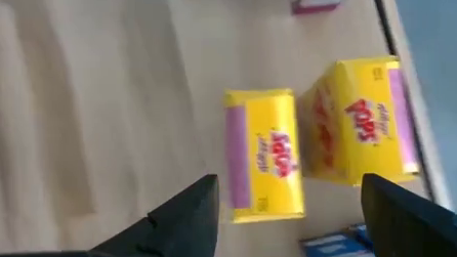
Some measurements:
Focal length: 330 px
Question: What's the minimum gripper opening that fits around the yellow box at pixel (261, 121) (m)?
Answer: 0.038

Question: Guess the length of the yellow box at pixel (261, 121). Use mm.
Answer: 66

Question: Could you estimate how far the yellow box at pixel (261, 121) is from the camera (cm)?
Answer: 17.3

